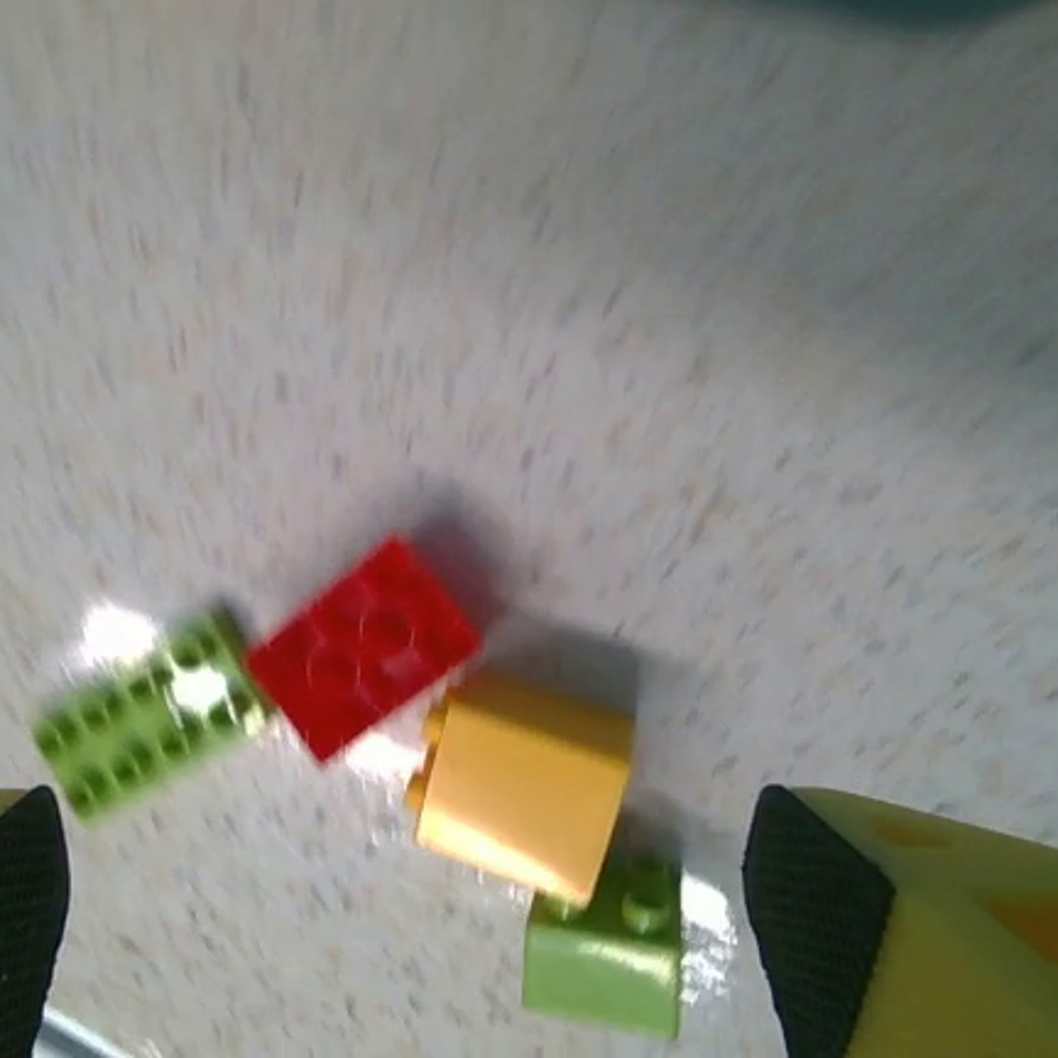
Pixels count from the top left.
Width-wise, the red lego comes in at 3.1 cm.
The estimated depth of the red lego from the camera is 21.1 cm.
